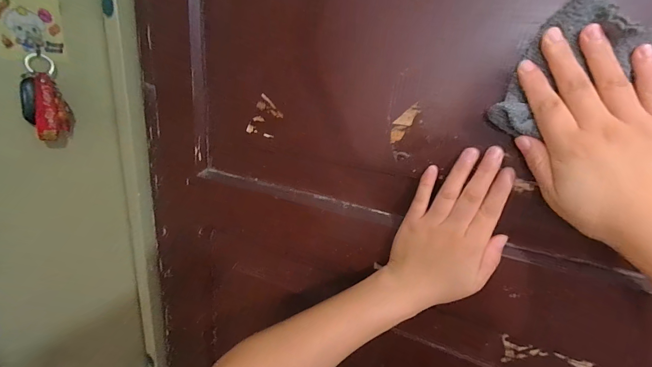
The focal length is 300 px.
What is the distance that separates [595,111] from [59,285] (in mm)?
776

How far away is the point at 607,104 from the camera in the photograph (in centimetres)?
21.8

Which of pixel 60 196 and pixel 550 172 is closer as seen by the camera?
pixel 550 172

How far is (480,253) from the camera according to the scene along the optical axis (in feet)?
0.911

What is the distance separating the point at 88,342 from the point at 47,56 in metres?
0.525

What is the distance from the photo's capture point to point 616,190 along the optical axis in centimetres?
20.6

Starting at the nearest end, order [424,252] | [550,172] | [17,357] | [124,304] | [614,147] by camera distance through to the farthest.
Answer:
[614,147], [550,172], [424,252], [17,357], [124,304]

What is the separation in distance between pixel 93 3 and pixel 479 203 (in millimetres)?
679

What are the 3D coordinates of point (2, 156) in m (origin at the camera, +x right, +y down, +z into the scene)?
(-0.632, -0.052, 0.594)

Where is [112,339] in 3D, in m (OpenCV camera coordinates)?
(-0.444, 0.325, 0.634)

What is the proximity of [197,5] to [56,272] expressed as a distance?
20.42 inches

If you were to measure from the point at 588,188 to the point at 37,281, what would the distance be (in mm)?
752

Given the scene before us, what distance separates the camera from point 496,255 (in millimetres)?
278

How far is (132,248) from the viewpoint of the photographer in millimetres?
622

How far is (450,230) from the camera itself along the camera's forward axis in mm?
282

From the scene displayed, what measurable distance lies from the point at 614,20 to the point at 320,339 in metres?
0.341

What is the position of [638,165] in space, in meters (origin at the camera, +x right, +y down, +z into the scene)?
(0.210, -0.012, 0.204)

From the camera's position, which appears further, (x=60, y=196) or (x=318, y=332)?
(x=60, y=196)

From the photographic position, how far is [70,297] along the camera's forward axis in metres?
0.551

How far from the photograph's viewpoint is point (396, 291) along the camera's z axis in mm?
298

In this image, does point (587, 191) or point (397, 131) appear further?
point (397, 131)

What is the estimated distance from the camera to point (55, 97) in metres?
0.453

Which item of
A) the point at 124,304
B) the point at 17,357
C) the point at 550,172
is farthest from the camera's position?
the point at 124,304
